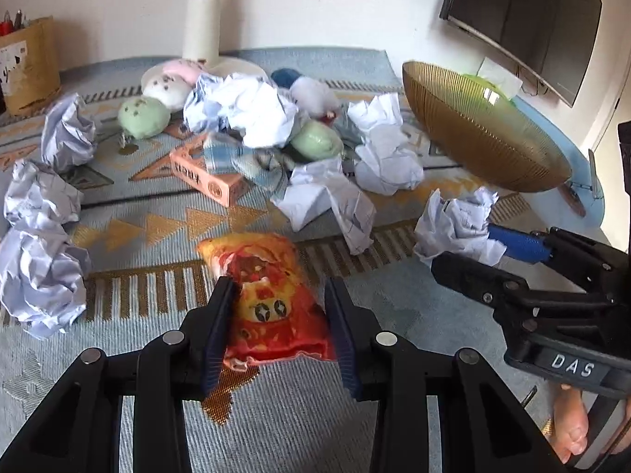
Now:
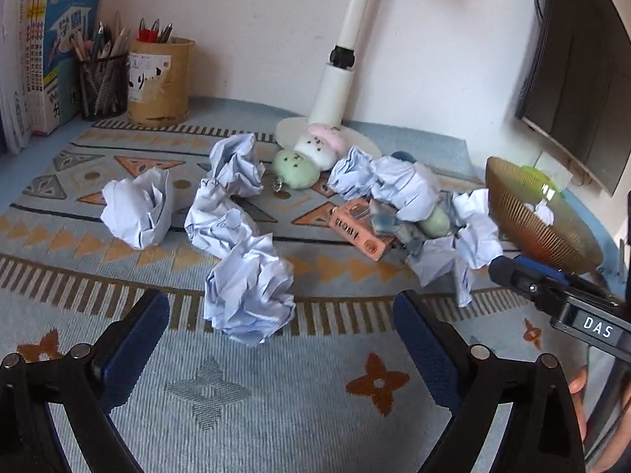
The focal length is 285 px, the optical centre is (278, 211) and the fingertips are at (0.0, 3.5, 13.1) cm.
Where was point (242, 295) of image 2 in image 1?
[8, 285]
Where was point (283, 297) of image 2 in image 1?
[68, 279]
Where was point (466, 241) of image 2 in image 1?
[366, 161]
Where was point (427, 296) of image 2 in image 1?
[303, 245]
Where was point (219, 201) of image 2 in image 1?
[31, 180]
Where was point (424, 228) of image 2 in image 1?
[301, 152]
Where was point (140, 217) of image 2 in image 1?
out of view
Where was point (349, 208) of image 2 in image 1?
[190, 147]
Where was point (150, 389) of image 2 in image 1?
out of view
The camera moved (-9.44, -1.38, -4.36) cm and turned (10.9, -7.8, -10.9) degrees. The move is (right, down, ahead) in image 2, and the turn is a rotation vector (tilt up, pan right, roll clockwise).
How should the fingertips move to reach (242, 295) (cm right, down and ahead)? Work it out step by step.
Match in image 1: (8, 285)
Lens distortion: too large to triangulate
Depth by eye ≈ 13.1 cm
Right of the camera = (x - centre x) · depth / focal length = (242 - 278) · 13.1 / 285 = -1.7 cm
Down from the camera = (y - centre y) · depth / focal length = (295 - 211) · 13.1 / 285 = 3.9 cm
From the fingertips = (right, down, depth) - fingertips = (-1.7, 3.9, 13.1) - (0.0, 3.5, 13.1) = (-1.7, 0.4, 0.0) cm
Is that point where the fingertips would close? yes
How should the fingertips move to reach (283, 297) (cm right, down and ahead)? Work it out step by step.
Match in image 1: (68, 279)
Lens distortion: too large to triangulate
Depth by eye ≈ 15.4 cm
Right of the camera ≈ 0.3 cm
Down from the camera ≈ 4.8 cm
From the fingertips = (right, down, depth) - fingertips = (0.3, 4.8, 15.4) - (0.0, 3.5, 13.1) = (0.3, 1.3, 2.3) cm
Is that point where the fingertips would close? no
